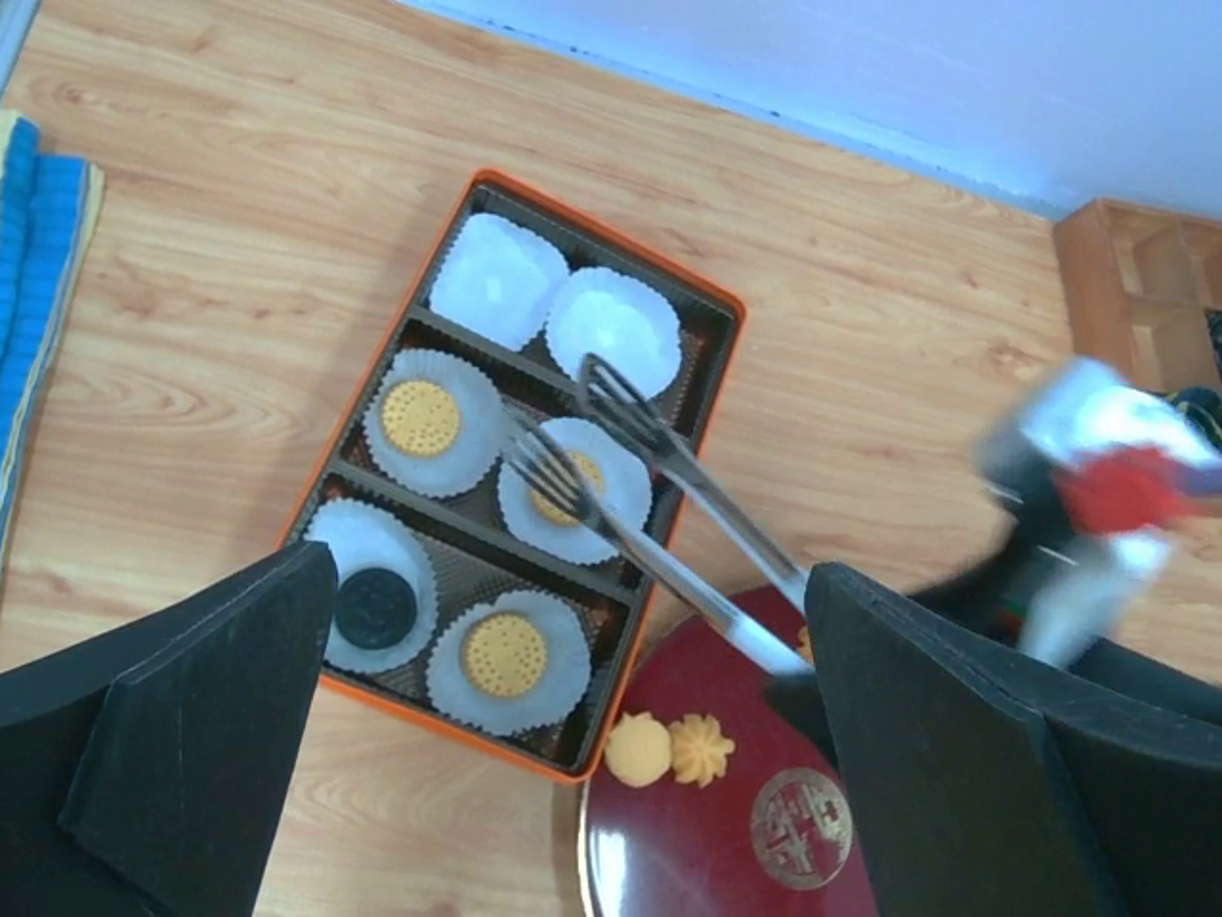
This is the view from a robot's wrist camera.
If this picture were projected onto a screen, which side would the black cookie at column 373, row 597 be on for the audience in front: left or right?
left
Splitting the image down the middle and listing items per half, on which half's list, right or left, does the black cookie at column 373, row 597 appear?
left
